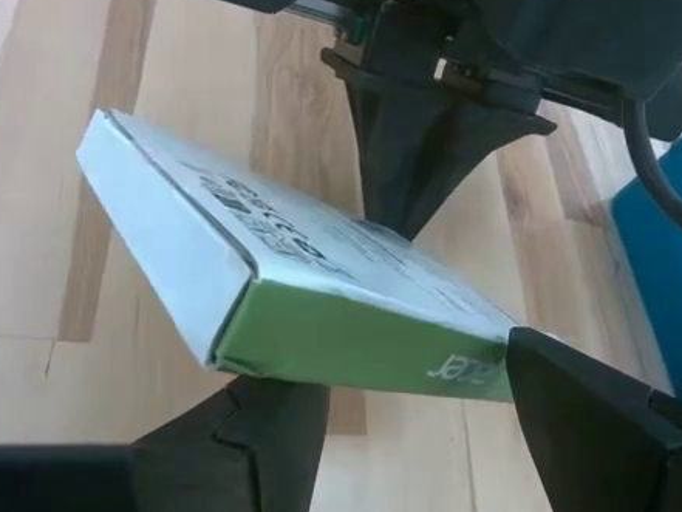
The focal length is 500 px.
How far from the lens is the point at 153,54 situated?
203 millimetres

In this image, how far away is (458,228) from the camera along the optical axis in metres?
0.236

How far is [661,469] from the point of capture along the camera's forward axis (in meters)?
0.056

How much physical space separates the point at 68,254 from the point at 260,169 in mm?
75

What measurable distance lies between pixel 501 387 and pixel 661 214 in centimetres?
20.8

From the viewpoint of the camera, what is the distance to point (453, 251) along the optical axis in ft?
0.747

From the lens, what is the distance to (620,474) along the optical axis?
6.4cm

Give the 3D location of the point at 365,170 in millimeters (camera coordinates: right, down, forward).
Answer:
(9, -29, 174)

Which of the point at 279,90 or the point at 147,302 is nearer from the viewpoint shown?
the point at 147,302

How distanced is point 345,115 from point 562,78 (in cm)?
10.4

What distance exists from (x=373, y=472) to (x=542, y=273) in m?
0.137

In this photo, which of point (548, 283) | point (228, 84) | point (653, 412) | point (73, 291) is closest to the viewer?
point (653, 412)

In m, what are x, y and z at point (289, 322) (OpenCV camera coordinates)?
(-0.007, 0.009, 0.069)

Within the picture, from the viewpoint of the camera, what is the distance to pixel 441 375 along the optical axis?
3.72 inches

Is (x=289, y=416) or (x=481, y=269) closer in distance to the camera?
(x=289, y=416)

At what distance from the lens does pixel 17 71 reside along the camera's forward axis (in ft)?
0.577

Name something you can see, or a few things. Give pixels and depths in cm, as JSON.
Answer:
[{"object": "box", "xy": [289, 286], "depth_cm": 6.7}]

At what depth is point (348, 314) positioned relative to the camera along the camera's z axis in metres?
0.075
